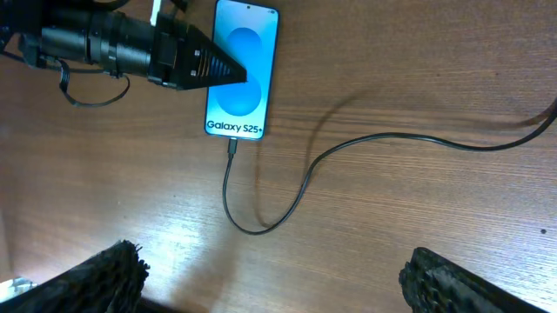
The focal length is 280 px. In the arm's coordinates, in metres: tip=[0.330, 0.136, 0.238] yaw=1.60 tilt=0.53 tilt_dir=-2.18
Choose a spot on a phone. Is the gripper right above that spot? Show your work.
Phone: at (246, 21)
Where the gripper would land: (370, 163)
Gap right in the picture ~ -0.148 m
Gap up in the picture ~ 0.165 m
Picture right, in the arm's axes = (cos(yaw), sin(yaw)) = (cos(1.60), sin(1.60)) = (-0.029, 1.000)
Picture up, in the arm's axes = (-sin(yaw), cos(yaw)) = (-1.000, -0.029)
Move = gap right * picture right + gap up * picture up = -0.148 * (-0.029, 1.000) + 0.165 * (-1.000, -0.029) = (-0.161, -0.153) m
Target = tip + move = (0.330, 0.136) + (-0.161, -0.153) = (0.169, -0.017) m
Distance to move = sqrt((-0.161)**2 + (-0.153)**2) = 0.222 m
Lined up (within 0.02 m)? 0.222 >= 0.02, so no
